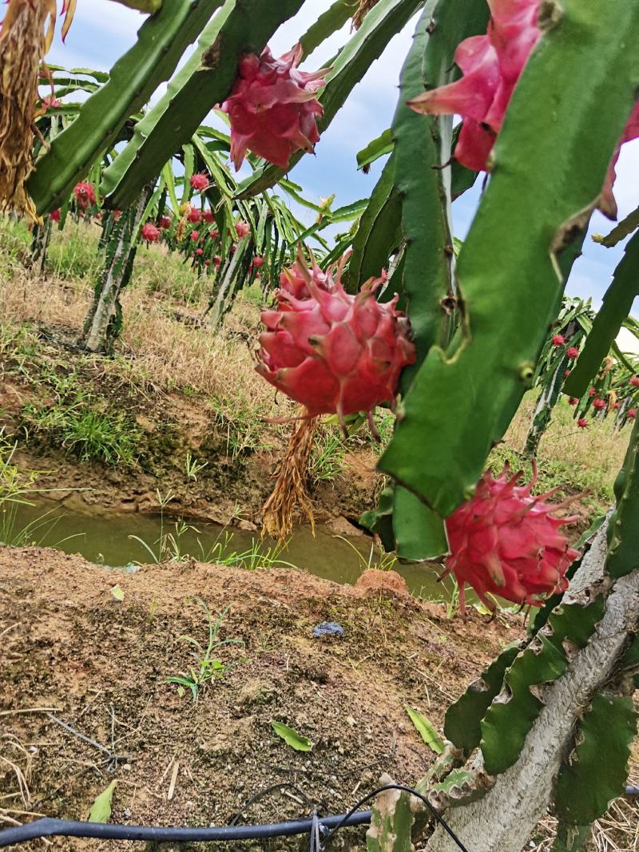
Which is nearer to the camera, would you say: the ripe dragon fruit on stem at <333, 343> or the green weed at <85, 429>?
ripe dragon fruit on stem
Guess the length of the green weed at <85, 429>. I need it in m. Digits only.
0.36
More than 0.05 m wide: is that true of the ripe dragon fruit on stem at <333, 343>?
Yes
